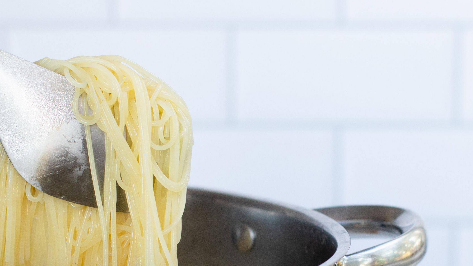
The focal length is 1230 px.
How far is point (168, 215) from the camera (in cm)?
59.7
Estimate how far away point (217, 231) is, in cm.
63.5
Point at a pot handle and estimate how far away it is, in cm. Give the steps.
Position in the image: (383, 252)
Opposite edges: (339, 261), (426, 236)
Size in the image = √((426 − 339)² + (261 − 236)²) = 91 px
Physical size ≈ 4.0 cm
Depth = focal length × physical size ÷ size in the image = 1230 × 4.0 ÷ 91 = 54.1 cm
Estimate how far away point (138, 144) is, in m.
0.58
